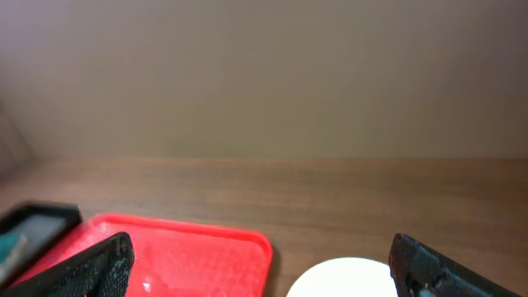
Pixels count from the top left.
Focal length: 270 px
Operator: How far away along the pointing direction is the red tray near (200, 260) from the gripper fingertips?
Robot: 24.8 cm.
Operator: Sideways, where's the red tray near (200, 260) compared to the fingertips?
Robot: 10.1 cm to the left.
